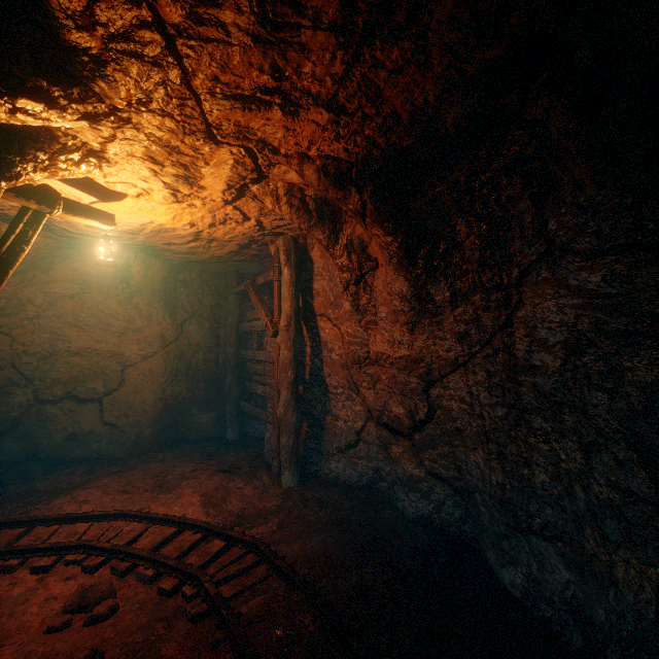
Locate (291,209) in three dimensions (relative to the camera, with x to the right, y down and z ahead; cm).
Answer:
(-51, -162, 444)

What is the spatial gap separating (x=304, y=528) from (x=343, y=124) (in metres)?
4.98

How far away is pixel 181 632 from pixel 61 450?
6221mm

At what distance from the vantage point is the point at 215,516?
4887 mm

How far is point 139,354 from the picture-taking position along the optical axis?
25.7 ft

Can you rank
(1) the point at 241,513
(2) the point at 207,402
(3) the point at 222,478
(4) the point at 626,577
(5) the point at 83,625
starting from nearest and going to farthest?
(4) the point at 626,577 < (5) the point at 83,625 < (1) the point at 241,513 < (3) the point at 222,478 < (2) the point at 207,402

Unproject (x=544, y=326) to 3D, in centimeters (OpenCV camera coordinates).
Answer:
(199, -2, 306)

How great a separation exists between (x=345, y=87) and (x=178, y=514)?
5.56 metres

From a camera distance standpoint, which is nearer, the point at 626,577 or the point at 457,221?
the point at 626,577

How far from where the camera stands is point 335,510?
5.16m

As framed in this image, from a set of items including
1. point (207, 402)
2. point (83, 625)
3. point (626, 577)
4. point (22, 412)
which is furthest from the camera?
point (207, 402)

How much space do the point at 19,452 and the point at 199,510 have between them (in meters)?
5.16

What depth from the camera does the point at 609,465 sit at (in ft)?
8.68

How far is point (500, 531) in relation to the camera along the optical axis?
3.59 m

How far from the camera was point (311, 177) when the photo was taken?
3.60 metres

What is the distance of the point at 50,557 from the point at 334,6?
234 inches

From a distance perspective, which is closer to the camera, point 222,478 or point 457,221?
point 457,221

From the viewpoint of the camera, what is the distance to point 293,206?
4383 millimetres

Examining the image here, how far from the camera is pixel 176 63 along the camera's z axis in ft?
7.22

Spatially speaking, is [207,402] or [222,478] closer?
[222,478]

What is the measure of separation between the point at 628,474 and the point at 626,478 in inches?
1.5

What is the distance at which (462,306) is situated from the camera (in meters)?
3.83

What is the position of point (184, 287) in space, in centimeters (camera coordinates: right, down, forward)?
(-380, -109, 865)
